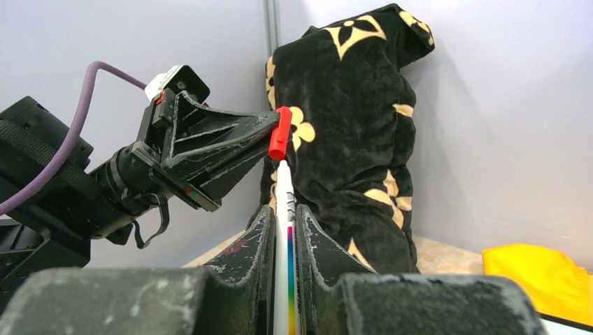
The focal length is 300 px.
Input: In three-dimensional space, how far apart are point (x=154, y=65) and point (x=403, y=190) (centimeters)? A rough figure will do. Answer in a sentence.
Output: Point (x=154, y=65) and point (x=403, y=190) are 59cm apart.
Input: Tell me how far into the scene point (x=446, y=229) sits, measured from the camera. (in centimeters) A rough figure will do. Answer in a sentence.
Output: Seen from the camera, point (x=446, y=229) lies at a depth of 75cm.
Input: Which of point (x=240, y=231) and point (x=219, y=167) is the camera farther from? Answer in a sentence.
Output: In this photo, of point (x=240, y=231) and point (x=219, y=167), the more distant one is point (x=240, y=231).
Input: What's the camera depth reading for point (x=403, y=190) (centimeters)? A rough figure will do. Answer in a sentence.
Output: The camera depth at point (x=403, y=190) is 64cm.
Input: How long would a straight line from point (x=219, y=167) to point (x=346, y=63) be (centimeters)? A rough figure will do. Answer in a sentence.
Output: Going straight from point (x=219, y=167) to point (x=346, y=63) covers 47cm.
